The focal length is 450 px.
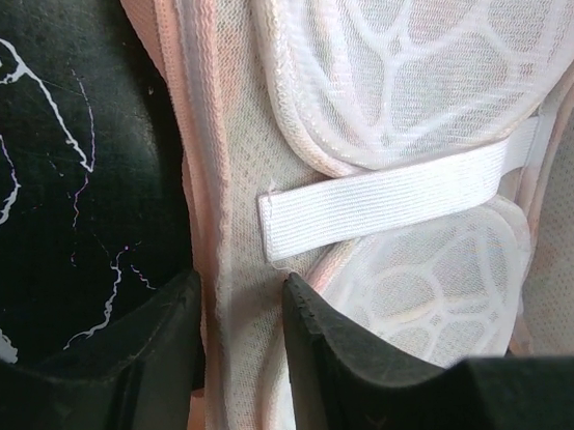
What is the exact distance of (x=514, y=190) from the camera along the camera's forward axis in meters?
0.218

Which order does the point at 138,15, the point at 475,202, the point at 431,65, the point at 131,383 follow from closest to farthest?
the point at 131,383 < the point at 138,15 < the point at 431,65 < the point at 475,202

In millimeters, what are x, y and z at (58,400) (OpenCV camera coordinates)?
(-22, 18, 42)

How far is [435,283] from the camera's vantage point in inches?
8.33

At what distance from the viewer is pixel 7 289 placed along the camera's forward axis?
11.6cm

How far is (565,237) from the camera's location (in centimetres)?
21.9

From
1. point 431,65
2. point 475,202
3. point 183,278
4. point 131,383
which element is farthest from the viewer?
point 475,202

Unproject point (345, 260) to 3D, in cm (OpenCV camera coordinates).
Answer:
(2.0, 1.6, 15.8)

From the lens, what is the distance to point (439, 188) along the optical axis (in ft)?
0.551

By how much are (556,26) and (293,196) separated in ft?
0.413

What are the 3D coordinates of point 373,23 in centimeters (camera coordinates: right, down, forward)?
(2.5, -5.7, 13.7)

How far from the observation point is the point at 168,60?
103 mm

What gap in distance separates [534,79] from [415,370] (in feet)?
0.493

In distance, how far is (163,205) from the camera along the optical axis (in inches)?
5.21

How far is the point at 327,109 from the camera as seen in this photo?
13.1 centimetres

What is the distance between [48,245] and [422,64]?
130 millimetres

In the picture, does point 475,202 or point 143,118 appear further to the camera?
point 475,202

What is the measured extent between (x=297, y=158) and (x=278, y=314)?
0.052m

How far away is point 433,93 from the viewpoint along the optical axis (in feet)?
0.523

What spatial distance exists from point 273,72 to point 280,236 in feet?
0.157

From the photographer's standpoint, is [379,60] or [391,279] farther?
[391,279]

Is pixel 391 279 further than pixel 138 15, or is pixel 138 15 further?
pixel 391 279

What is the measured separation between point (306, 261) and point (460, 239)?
8.9cm
